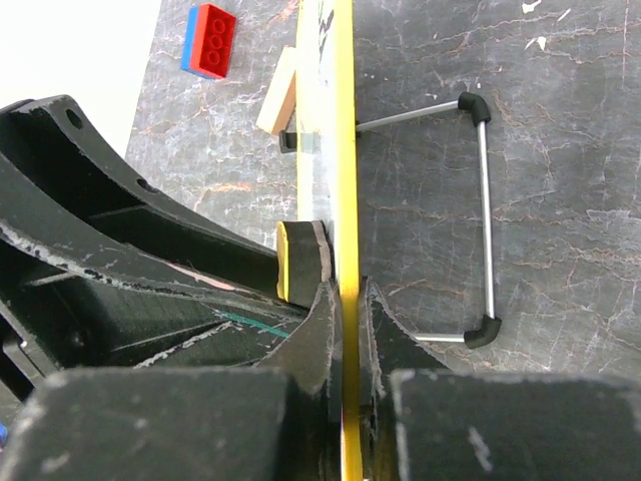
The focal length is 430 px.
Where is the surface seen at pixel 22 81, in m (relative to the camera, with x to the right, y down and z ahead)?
(-0.380, -0.204, 0.588)

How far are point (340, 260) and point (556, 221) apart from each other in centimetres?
16.1

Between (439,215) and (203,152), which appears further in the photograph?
(203,152)

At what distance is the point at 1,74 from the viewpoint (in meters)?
0.573

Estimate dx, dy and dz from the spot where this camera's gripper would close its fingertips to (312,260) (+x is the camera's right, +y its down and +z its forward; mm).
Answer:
(-14, -10, 6)

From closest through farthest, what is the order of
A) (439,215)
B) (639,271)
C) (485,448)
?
(485,448), (639,271), (439,215)

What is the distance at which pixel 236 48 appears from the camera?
45.3 cm

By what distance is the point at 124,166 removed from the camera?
165 mm

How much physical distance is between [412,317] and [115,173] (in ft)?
0.667

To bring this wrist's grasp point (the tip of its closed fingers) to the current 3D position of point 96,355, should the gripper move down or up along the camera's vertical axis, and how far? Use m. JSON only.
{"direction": "down", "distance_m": 0.019}

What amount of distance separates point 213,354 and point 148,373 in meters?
0.124

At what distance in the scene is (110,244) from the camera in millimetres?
129

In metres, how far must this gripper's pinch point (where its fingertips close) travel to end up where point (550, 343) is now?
0.147

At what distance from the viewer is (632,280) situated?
0.204 m

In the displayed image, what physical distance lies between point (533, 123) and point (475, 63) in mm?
59

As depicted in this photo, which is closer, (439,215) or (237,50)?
(439,215)

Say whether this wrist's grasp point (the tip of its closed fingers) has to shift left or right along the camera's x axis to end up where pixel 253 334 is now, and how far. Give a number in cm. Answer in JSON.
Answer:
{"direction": "left", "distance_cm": 3.4}

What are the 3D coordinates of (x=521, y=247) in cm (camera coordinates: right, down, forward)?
(11.8, 0.4, 24.3)

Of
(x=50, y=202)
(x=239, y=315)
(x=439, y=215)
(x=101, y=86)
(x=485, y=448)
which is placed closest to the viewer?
(x=485, y=448)

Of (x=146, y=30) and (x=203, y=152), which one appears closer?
(x=203, y=152)

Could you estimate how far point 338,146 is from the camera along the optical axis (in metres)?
0.132

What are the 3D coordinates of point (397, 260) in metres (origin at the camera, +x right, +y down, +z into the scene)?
(0.055, 0.014, 0.302)

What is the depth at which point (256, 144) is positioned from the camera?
421 mm

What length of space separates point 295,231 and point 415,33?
215 millimetres

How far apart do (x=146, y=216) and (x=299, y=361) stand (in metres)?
0.102

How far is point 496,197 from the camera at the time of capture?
255 mm

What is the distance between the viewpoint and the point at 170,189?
0.528m
